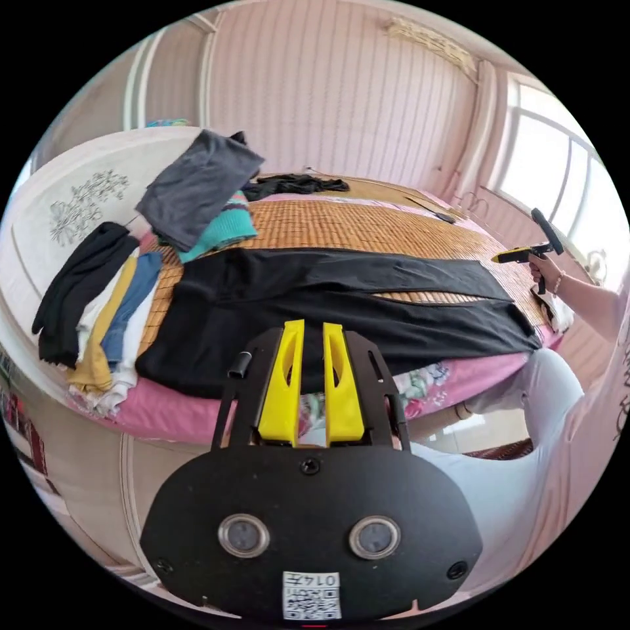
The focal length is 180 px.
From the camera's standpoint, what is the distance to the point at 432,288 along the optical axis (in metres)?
0.477

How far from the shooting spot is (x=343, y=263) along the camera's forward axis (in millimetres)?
481

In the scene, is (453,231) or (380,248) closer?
(380,248)

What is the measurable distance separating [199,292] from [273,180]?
1066 millimetres

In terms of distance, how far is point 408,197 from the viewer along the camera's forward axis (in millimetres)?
1312

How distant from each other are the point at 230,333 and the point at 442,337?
44.6 centimetres

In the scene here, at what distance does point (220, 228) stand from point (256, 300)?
1.061ft

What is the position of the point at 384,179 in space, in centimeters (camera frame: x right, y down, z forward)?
(81.0, -174.1, 177.9)

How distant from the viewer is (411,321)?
0.381 m

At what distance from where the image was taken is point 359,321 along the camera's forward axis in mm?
357

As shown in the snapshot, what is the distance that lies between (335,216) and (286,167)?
5.112ft

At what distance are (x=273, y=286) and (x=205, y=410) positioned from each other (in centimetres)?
28.5

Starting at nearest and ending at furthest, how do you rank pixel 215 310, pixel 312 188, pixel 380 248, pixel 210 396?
pixel 210 396
pixel 215 310
pixel 380 248
pixel 312 188

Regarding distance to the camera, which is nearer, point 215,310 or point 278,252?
point 215,310

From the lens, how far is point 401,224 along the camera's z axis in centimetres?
80.9

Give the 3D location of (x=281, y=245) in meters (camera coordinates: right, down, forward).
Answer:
(-0.118, -0.247, 0.558)

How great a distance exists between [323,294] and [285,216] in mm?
551

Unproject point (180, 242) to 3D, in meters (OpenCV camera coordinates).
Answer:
(-0.413, -0.238, 0.432)

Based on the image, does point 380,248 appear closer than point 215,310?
No

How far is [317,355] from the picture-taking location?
1.020 feet

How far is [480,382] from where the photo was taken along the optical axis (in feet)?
1.071

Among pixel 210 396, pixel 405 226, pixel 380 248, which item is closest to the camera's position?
pixel 210 396

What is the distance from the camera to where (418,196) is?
4.810 feet
